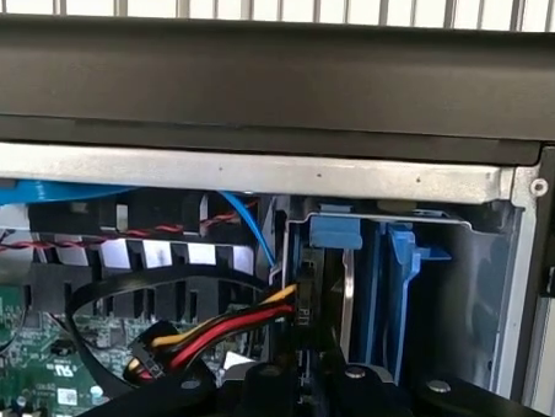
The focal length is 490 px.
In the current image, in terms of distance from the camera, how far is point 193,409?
0.09m

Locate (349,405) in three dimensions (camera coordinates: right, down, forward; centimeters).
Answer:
(1.4, 3.8, 9.4)

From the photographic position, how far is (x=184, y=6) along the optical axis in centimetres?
30.1

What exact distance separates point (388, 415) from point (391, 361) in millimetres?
112

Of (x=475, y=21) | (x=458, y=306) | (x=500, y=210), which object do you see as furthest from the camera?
(x=475, y=21)

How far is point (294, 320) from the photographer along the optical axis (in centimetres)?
16.0

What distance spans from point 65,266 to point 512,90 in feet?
0.66

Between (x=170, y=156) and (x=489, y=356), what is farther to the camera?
(x=489, y=356)

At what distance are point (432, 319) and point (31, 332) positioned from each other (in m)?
0.26

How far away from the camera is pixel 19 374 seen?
32.5cm

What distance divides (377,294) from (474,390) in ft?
0.32

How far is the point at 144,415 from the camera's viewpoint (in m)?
0.09

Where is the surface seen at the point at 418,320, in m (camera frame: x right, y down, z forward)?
(0.061, 0.048, 0.210)

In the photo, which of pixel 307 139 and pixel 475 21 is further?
pixel 475 21

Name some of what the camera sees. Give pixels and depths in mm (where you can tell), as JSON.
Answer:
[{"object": "blue cable", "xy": [252, 224]}, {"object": "blue plastic carrier", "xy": [375, 273], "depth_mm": 199}, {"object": "disk", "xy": [345, 294], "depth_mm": 164}]

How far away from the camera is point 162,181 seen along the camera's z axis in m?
0.14

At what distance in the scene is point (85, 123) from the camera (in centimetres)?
13.9

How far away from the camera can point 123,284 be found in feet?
0.73
